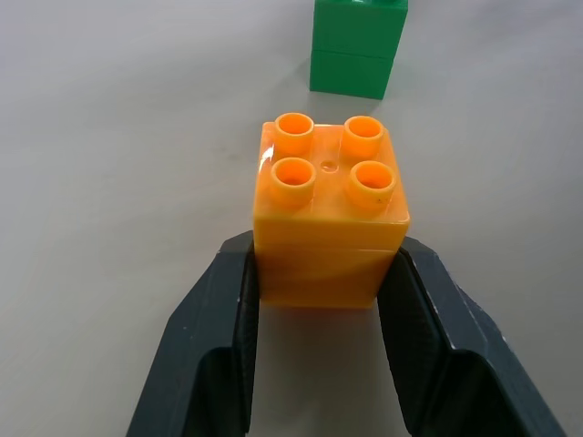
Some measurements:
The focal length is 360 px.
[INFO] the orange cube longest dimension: 0.046 meters
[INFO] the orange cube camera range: 0.076 meters
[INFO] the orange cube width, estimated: 0.032 meters
